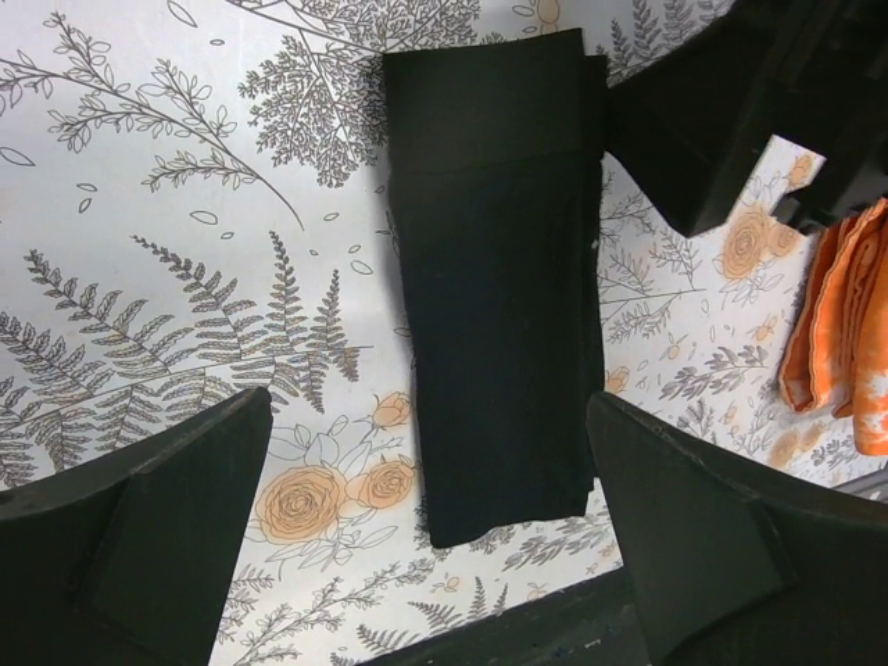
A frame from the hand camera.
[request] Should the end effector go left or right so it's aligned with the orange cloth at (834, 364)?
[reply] right
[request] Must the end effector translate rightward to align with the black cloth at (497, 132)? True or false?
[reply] true
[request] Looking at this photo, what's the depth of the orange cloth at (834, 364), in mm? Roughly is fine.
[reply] approximately 381 millimeters
